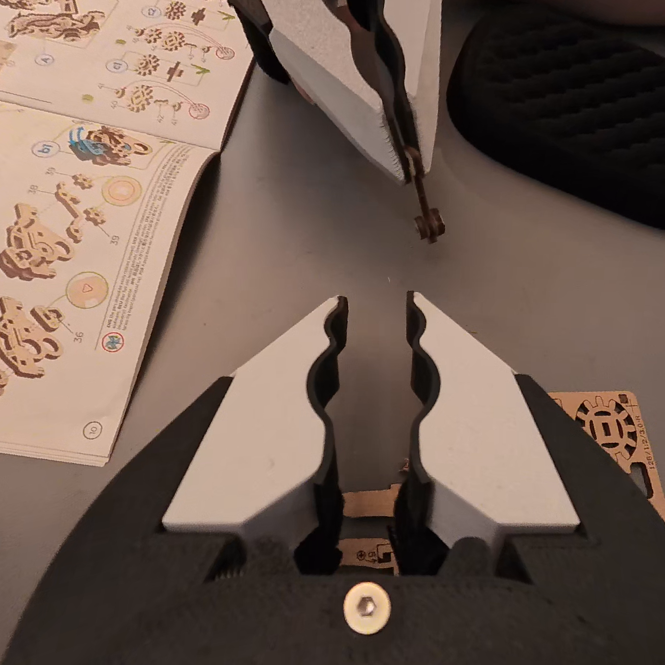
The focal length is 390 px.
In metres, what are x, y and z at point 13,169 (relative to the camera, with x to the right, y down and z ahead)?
(-0.127, -0.067, 0.179)

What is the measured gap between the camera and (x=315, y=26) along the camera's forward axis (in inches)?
5.15

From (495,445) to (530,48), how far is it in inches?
10.29

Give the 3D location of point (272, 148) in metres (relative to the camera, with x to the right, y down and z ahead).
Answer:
(-0.029, -0.096, 0.211)

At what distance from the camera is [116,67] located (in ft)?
0.715

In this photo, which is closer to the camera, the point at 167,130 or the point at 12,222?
the point at 12,222

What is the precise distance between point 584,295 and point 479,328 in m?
0.064

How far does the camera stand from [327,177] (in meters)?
0.207

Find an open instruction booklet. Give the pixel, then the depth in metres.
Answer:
(36, 168), 0.179 metres

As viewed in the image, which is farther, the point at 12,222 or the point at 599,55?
the point at 599,55

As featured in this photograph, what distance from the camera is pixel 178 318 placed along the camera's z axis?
0.177 meters

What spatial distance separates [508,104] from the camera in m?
0.207

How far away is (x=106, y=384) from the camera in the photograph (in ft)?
0.533

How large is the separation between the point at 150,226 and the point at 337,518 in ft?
0.459

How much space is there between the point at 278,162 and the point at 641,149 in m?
0.201

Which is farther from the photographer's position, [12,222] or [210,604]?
[12,222]

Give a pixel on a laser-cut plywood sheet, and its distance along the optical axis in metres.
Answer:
(611, 428), 0.165 metres

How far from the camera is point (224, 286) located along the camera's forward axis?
18.3cm

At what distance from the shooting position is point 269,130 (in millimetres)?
215
